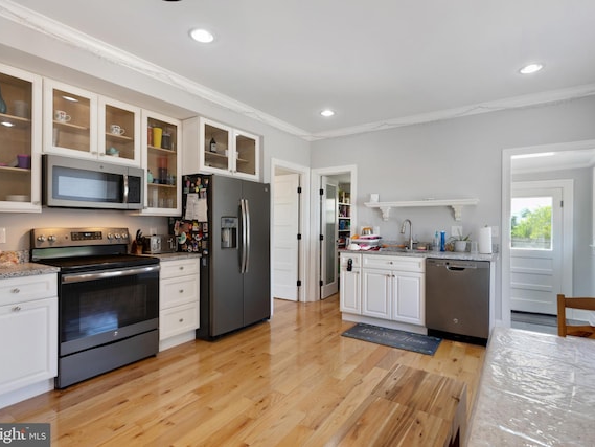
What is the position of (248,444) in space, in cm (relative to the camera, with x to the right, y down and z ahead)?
(-27, 123, 179)

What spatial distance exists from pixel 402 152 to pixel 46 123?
11.9 ft

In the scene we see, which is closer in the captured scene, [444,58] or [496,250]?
[444,58]

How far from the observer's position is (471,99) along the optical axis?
3404 millimetres

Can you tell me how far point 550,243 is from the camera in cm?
429

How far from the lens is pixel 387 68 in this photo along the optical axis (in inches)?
109

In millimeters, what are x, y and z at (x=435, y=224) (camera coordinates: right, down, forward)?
(1698, 13, 3835)

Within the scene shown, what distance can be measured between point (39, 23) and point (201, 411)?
280cm

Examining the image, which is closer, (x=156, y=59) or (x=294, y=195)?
(x=156, y=59)

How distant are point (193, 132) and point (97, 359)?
225cm

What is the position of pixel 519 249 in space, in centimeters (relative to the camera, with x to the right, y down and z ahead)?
(322, 38, 447)

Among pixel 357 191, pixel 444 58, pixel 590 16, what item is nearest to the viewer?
pixel 590 16

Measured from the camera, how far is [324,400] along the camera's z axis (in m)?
2.22

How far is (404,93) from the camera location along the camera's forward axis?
3306mm

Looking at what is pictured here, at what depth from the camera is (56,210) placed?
2841 millimetres

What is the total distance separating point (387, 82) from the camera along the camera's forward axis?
9.98ft

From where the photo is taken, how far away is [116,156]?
2.94m

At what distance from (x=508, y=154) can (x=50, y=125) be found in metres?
4.28

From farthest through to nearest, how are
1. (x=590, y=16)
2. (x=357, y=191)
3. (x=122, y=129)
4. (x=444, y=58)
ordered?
1. (x=357, y=191)
2. (x=122, y=129)
3. (x=444, y=58)
4. (x=590, y=16)

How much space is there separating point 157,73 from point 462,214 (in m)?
3.49

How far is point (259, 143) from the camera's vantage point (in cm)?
413

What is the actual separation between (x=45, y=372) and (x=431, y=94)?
407cm

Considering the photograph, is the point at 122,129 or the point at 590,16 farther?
the point at 122,129
